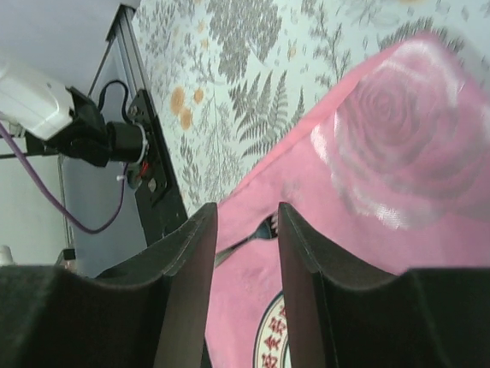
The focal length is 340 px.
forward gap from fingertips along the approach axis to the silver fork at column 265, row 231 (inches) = 3
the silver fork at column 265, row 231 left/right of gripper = right
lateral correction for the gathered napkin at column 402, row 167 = right
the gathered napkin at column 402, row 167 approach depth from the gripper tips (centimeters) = 6
